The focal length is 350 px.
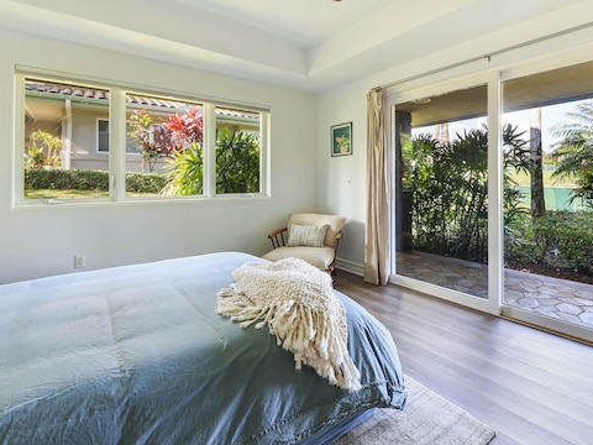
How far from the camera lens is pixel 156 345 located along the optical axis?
1261 mm

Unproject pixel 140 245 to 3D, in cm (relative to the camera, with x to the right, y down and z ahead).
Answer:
(-158, 23, 381)

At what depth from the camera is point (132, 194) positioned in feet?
12.7

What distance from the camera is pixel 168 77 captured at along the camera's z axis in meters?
3.85

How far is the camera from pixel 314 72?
396 cm

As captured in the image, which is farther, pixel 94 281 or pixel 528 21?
pixel 528 21

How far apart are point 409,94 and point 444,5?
45.6 inches

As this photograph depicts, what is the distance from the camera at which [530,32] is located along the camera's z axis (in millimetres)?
2528

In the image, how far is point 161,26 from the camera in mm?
3178

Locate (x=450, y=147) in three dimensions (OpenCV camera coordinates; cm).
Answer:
(155, -75, 340)

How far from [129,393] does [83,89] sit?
3.44 metres

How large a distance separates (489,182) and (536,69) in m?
0.94

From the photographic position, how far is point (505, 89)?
112 inches

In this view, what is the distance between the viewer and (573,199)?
8.19ft

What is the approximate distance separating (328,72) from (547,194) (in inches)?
101

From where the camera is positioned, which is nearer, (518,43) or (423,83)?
(518,43)

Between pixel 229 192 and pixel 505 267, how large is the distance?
316 cm

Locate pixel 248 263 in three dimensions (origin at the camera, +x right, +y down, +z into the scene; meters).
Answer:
(-0.27, 0.25, 2.13)

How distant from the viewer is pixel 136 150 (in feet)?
12.8

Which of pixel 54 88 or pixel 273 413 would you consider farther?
pixel 54 88

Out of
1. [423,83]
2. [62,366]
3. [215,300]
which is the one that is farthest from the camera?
[423,83]

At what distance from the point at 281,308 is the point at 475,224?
251cm

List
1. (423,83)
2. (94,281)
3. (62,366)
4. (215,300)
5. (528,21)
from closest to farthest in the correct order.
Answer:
(62,366) → (215,300) → (94,281) → (528,21) → (423,83)
